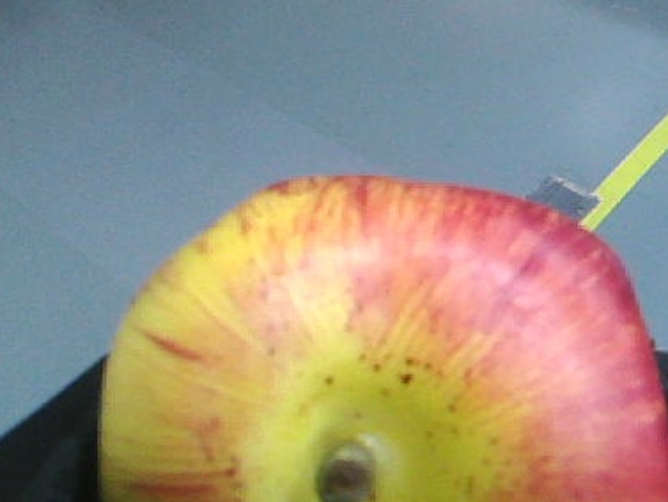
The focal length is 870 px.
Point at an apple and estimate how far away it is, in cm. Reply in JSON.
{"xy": [387, 414], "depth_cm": 9.3}
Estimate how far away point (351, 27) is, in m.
2.158
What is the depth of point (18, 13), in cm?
224.0
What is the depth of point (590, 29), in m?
2.117
